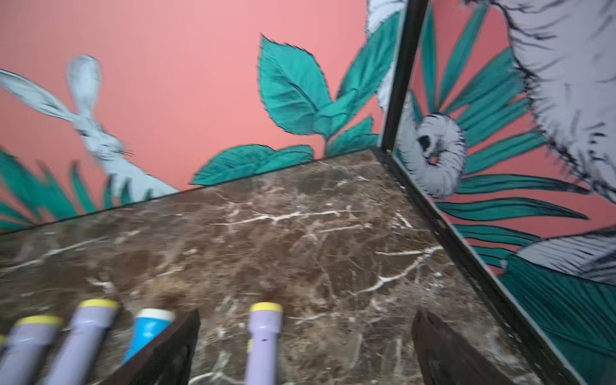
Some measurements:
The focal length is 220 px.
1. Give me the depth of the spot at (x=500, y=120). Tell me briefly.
It's 32.4 cm away.
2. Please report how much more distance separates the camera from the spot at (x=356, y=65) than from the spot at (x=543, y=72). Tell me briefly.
The spot at (x=356, y=65) is farther by 21.7 cm.
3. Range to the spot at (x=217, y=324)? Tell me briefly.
33.3 cm.
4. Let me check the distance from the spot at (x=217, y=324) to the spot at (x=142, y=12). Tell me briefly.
Roughly 48.3 cm.
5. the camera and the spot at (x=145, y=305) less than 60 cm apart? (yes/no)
Yes
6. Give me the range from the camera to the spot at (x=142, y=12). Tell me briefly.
Estimated at 35.2 cm.
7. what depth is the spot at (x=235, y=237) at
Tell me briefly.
The depth is 43.5 cm.
